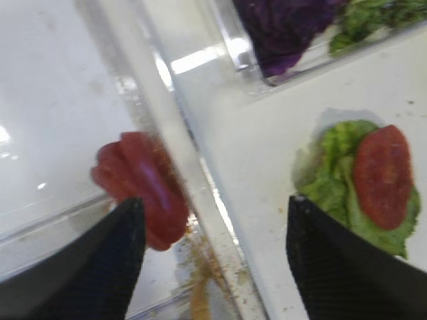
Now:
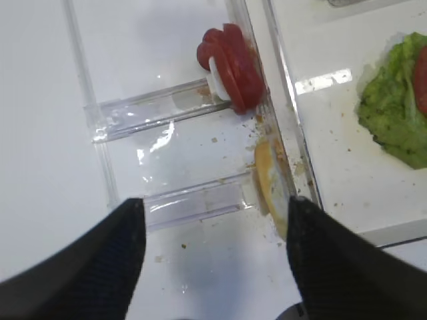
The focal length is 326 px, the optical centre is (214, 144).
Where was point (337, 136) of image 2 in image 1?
[278, 234]
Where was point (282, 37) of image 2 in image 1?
[201, 128]
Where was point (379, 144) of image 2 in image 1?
hidden
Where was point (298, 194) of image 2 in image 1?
[243, 305]
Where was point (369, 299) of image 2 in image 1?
on the gripper
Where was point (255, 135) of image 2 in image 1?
[187, 248]
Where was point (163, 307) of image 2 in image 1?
out of view
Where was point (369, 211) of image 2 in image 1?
hidden
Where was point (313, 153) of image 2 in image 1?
[254, 258]
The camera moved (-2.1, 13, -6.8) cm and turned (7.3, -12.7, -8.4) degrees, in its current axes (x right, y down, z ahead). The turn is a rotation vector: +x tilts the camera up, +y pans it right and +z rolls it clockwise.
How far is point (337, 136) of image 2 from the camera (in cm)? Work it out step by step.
Same point in image 1: (278, 234)
Lens distortion: small
Corrected for the turn = (278, 234) rotated by (-7.3, 12.7, 8.4) degrees = (344, 304)
Parallax in y = 304 − 136 = 168 px
Pixels from centre = 304 − 144 = 160 px
Depth = (focal length × move down − pixels from centre × move ahead) / parallax = (326 × 13 − 160 × (-6.8)) / 168 = (4238 − (-1088)) / 168 = 5326 / 168 = 31.7 cm
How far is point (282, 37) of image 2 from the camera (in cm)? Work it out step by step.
Same point in image 1: (201, 128)
Lens distortion: small
Corrected for the turn = (201, 128) rotated by (-7.3, 12.7, 8.4) degrees = (273, 173)
Parallax in y = 173 − 37 = 136 px
Pixels from centre = 173 − 144 = 29 px
Depth = (focal length × move down − pixels from centre × move ahead) / parallax = (326 × 13 − 29 × (-6.8)) / 136 = (4238 − (-197.2)) / 136 = 4435.2 / 136 = 32.6 cm
